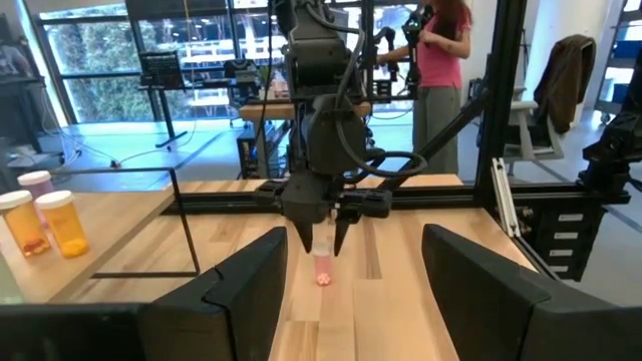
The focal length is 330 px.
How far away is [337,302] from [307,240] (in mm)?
94

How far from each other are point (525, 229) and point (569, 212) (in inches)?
3.47

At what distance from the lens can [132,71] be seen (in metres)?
4.128

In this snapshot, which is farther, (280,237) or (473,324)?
(280,237)

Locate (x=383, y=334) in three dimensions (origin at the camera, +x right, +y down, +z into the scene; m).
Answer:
(0.072, 0.183, 0.392)

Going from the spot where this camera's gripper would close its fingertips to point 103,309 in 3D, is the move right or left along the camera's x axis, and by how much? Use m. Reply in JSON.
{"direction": "left", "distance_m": 0.034}

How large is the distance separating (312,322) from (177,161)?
3408mm

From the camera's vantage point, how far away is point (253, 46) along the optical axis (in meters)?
3.839

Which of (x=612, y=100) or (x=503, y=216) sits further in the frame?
(x=612, y=100)

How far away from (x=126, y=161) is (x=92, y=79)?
63.35 inches

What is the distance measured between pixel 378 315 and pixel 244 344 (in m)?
0.387

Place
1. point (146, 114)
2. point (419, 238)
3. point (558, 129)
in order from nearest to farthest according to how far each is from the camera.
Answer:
point (419, 238) < point (558, 129) < point (146, 114)

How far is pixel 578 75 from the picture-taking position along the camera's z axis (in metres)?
2.113

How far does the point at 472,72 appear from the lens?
317.3 centimetres

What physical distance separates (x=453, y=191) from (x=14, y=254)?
0.715 m

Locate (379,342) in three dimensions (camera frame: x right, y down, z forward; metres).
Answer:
(0.065, 0.187, 0.381)

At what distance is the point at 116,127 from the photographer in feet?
14.422

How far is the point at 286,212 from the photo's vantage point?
1.233 ft

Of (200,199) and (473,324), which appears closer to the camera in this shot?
(473,324)

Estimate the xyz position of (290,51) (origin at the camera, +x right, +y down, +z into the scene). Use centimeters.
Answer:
(-3.8, -14.7, 36.0)

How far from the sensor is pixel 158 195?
44.8 centimetres

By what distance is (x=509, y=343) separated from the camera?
0.064 m

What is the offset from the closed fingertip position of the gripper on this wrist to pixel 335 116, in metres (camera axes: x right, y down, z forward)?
(0.000, -0.083, 0.200)

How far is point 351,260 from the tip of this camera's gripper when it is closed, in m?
0.437

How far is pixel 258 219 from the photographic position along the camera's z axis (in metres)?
0.676

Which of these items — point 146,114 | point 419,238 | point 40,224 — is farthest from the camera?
point 146,114

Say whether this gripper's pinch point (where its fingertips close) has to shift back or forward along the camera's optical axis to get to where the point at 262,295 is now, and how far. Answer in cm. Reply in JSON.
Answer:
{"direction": "back", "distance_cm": 3.1}
